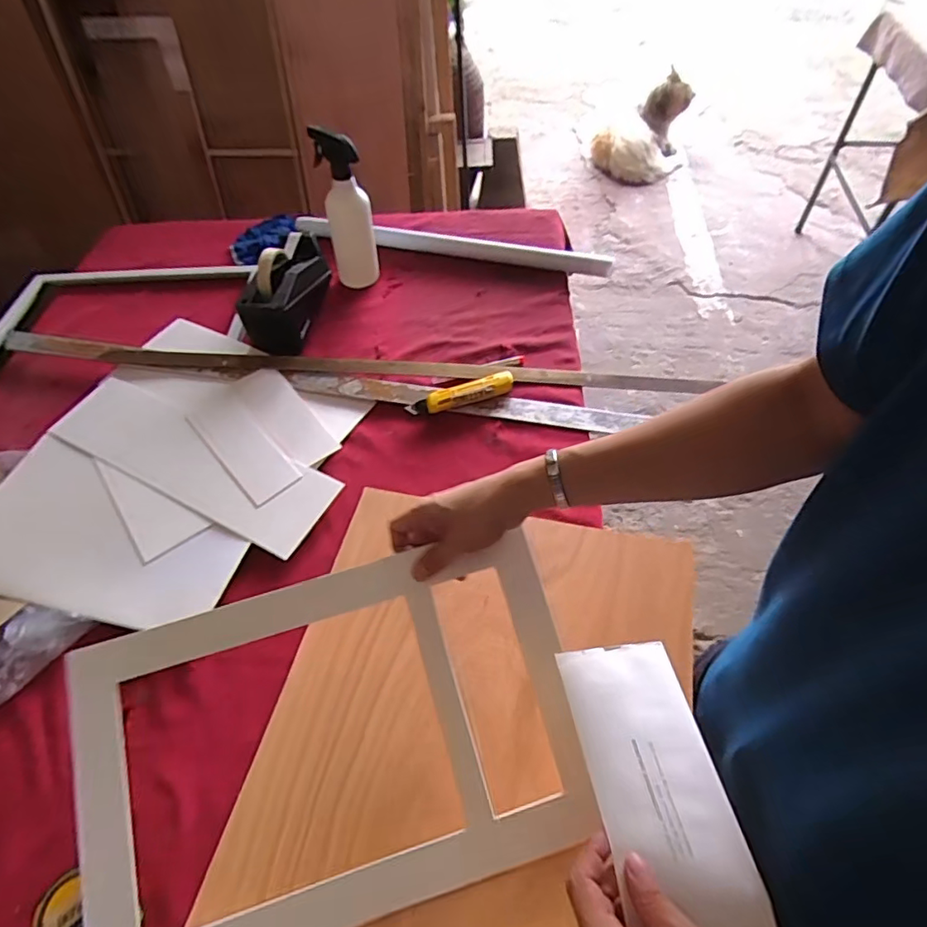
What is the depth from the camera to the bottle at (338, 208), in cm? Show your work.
Opposite edges: (327, 129), (362, 290)
Physical span parallel to the image plane ≈ 26.2 cm
Span in pixels = √((362 − 327)² + (290 − 129)²) = 165 px
Focal length ≈ 560 px
Depth = focal length × physical span ÷ span in pixels = 560 × 26.2 ÷ 165 = 88.9 cm
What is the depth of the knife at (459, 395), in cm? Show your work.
Opposite edges: (406, 410), (514, 381)
Physical span parallel to the image plane ≈ 15.7 cm
Span in pixels = √((514 − 406)² + (410 − 381)²) = 112 px
Depth = focal length × physical span ÷ span in pixels = 560 × 15.7 ÷ 112 = 78.5 cm
